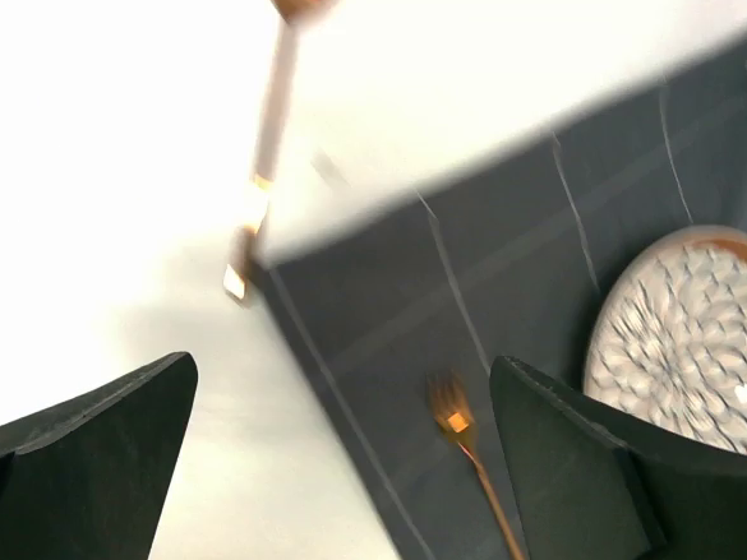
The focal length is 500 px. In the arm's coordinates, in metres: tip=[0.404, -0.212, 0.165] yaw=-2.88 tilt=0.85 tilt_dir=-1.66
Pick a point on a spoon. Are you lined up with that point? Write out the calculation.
Spoon: pixel (277, 110)
Going straight down, the gripper lands at: (263, 315)
Offset right in the image ≈ 0.009 m
Offset up in the image ≈ 0.111 m
Image right, in the arm's axes = (cos(yaw), sin(yaw)) = (cos(-2.88), sin(-2.88)) = (-0.966, -0.259)
Image up, in the arm's axes = (-sin(yaw), cos(yaw)) = (0.259, -0.966)
Move = offset right * image right + offset up * image up = 0.009 * (-0.966, -0.259) + 0.111 * (0.259, -0.966) = (0.020, -0.110) m
New position = tip + move = (0.404, -0.212) + (0.020, -0.110) = (0.424, -0.322) m
Distance to move = sqrt(0.020^2 + (-0.110)^2) = 0.112 m
Lined up (within 0.02 m)? 0.112 >= 0.02, so no
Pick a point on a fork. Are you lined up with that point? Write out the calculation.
Fork: pixel (497, 508)
Going straight down, the gripper lands at: (263, 315)
Offset right in the image ≈ 0.156 m
Offset up in the image ≈ -0.140 m
Image right, in the arm's axes = (cos(yaw), sin(yaw)) = (cos(-2.88), sin(-2.88)) = (-0.966, -0.259)
Image up, in the arm's axes = (-sin(yaw), cos(yaw)) = (0.259, -0.966)
Move = offset right * image right + offset up * image up = 0.156 * (-0.966, -0.259) + (-0.140) * (0.259, -0.966) = (-0.187, 0.095) m
New position = tip + move = (0.404, -0.212) + (-0.187, 0.095) = (0.217, -0.117) m
Distance to move = sqrt((-0.187)^2 + 0.095^2) = 0.210 m
Lined up (within 0.02 m)? 0.210 >= 0.02, so no
